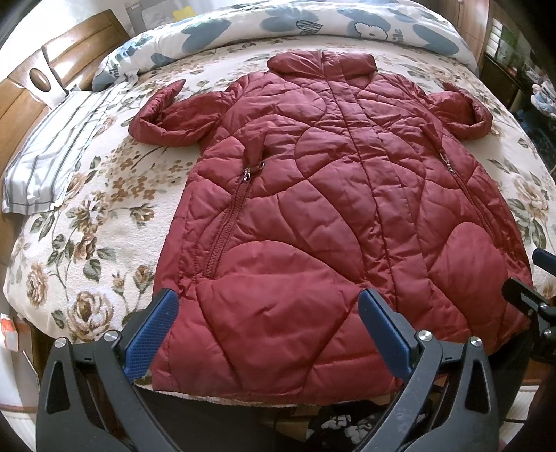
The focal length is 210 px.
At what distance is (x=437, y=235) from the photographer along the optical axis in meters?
0.182

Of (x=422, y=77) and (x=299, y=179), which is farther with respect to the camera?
(x=422, y=77)

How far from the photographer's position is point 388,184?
8.77 inches

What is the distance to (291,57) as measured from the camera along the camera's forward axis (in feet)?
1.224

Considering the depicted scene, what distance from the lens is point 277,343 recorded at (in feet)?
0.507

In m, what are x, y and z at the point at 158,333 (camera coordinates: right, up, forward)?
(-0.052, -0.050, 0.084)

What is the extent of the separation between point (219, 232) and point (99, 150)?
0.535m

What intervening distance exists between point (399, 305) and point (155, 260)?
11.45 inches

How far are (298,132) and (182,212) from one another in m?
0.188

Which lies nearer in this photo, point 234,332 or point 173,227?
point 234,332

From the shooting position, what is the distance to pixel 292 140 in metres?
0.272

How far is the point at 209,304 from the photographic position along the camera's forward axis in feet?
0.591

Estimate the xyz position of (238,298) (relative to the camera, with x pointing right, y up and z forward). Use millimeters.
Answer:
(-24, -61, 176)

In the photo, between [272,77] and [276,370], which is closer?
[276,370]

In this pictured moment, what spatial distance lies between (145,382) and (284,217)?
0.278m

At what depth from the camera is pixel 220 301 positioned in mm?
178

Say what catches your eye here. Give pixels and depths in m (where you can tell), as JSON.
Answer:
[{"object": "wooden headboard", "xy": [21, 94]}, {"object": "dark red quilted long coat", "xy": [330, 216], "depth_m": 0.214}, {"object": "floral cover", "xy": [87, 243], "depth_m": 0.303}, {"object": "striped pillow", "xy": [52, 156]}]

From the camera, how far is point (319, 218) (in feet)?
0.703
